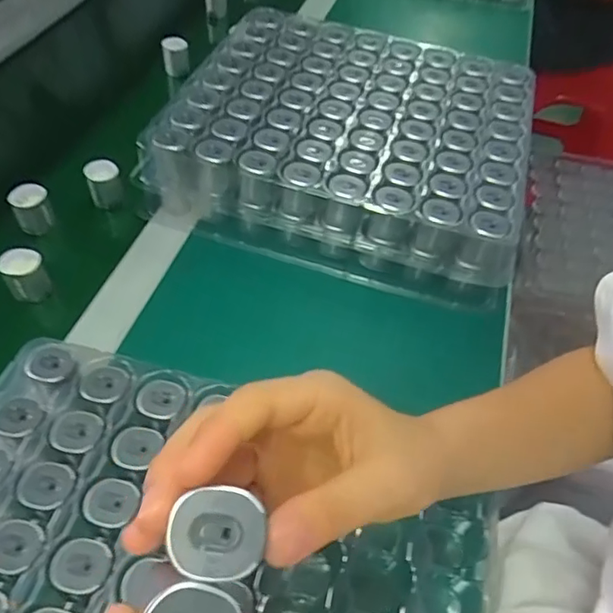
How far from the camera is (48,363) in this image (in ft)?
1.21

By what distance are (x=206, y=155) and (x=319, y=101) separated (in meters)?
0.14

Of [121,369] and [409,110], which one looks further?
[409,110]

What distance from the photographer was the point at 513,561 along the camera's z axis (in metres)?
0.41

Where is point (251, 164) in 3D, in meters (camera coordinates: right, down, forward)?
(-0.046, -0.120, 0.468)

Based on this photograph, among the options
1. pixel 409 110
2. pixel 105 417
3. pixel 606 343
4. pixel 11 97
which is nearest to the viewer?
pixel 606 343

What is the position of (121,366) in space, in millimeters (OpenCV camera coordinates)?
(-126, 41, 375)

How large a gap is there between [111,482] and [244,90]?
39.1 cm

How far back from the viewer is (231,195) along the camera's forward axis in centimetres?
49.1

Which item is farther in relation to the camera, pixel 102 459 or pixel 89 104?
pixel 89 104

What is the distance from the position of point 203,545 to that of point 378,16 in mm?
1089

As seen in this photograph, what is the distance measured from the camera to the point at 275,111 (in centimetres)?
52.6

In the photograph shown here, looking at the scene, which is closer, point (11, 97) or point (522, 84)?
point (522, 84)

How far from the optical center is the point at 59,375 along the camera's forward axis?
36.6cm

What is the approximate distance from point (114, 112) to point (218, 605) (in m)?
1.73

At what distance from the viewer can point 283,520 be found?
179 mm

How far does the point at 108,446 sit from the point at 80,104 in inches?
60.82

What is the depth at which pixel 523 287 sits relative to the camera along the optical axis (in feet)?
2.35

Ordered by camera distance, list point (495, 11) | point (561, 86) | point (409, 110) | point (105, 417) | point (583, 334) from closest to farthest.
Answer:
1. point (105, 417)
2. point (409, 110)
3. point (583, 334)
4. point (495, 11)
5. point (561, 86)

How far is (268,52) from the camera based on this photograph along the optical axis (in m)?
0.61

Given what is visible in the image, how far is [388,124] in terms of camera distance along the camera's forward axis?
0.53m

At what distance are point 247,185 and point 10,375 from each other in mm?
237

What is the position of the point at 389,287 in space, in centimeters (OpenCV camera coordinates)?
(7.4, -1.6, 49.0)
